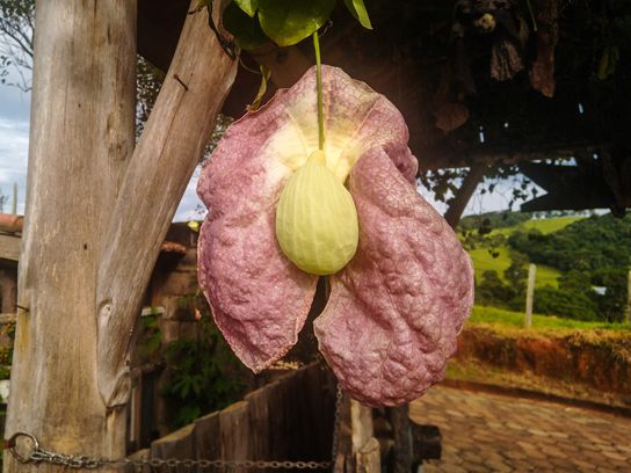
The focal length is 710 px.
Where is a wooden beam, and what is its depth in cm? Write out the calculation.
Pixel: (156, 191)
Edge pixels: (103, 400), (204, 11)
Apparent size = sqrt((204 - 103)**2 + (400 - 11)**2) = 402 px
Actual size ~ 73.3 cm
Depth = focal length * actual size / apparent size = 710 * 73.3 / 402 = 129.5 cm
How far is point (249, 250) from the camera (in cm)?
79.7
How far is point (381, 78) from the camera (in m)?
1.687
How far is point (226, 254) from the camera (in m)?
0.797
